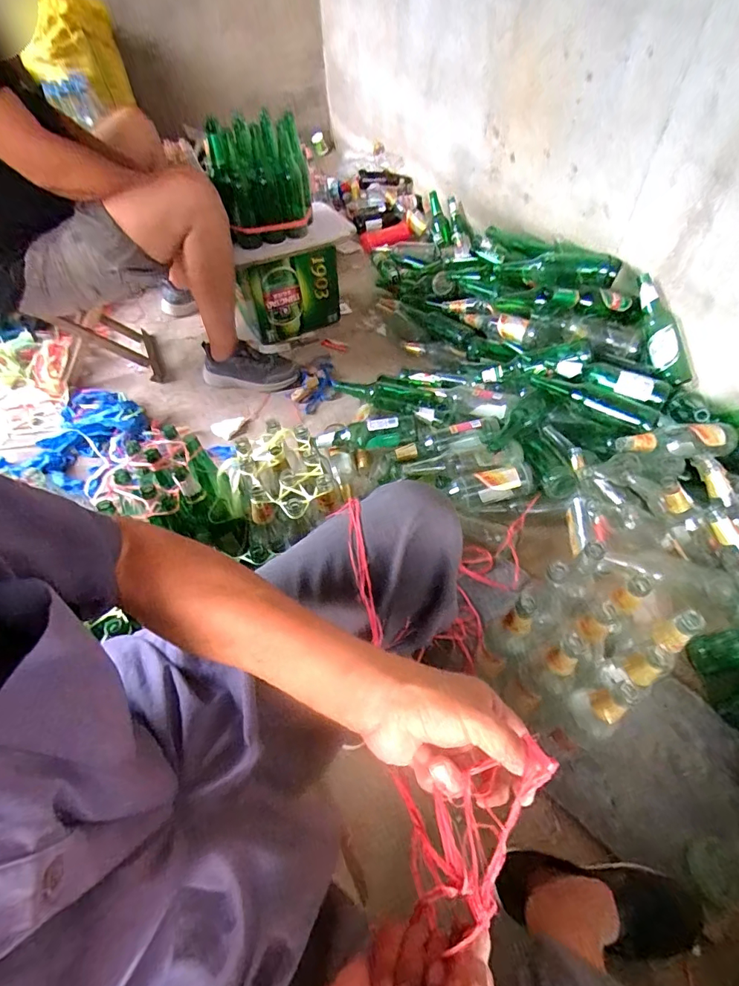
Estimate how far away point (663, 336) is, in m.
0.991
